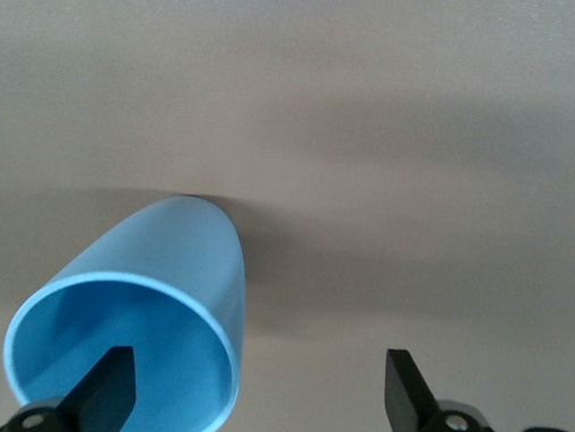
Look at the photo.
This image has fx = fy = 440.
[request] Let me know whether the surface at (84, 78) is farther from the camera than 6 inches. Answer yes or no.
[reply] Yes
[request] Work out how far the cup at (182, 256) is from the camera's viewpoint.
[reply] 6.3 inches
[request] distance from the surface at (36, 282) to the cup at (182, 256)?
[reply] 5.8 inches
[request] Where along the depth axis is the surface at (134, 178), counting from the camera?
[reply] 9.1 inches
[request] How far from the camera would you say the surface at (36, 282) is?
[reply] 10.1 inches
[request] What's the z-distance of the surface at (400, 366) from the camera?
[reply] 5.3 inches
[request] Out of the surface at (63, 428) and the surface at (133, 8), which is closer in?
[reply] The surface at (63, 428)
